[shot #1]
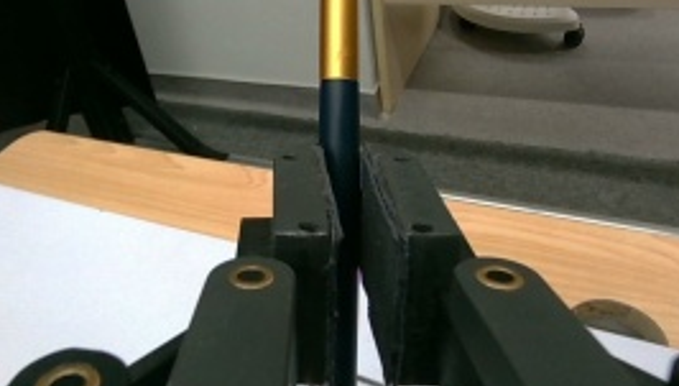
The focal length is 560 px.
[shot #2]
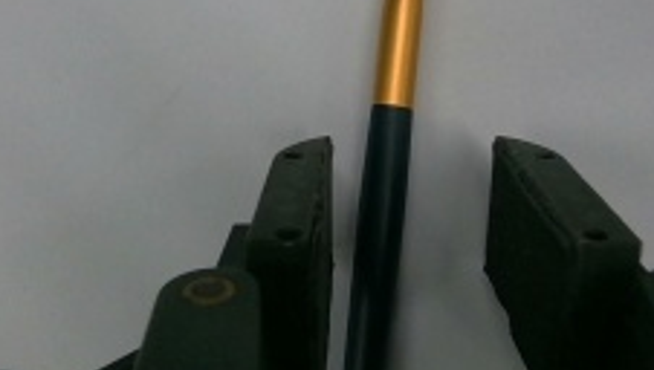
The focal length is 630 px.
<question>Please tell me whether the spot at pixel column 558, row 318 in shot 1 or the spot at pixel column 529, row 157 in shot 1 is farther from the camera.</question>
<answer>the spot at pixel column 529, row 157 in shot 1</answer>
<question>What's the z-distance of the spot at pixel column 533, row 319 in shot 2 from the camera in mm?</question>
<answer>around 79 mm</answer>
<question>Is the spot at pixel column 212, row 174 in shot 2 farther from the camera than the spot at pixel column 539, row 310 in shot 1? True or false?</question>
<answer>true</answer>
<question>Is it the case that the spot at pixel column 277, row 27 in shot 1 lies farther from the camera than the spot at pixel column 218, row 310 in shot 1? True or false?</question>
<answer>true</answer>
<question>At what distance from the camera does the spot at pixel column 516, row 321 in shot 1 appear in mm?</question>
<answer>around 63 mm</answer>
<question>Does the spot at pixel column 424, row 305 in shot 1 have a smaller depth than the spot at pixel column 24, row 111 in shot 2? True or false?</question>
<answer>true</answer>
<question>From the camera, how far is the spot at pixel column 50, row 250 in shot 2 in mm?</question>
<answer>around 117 mm</answer>
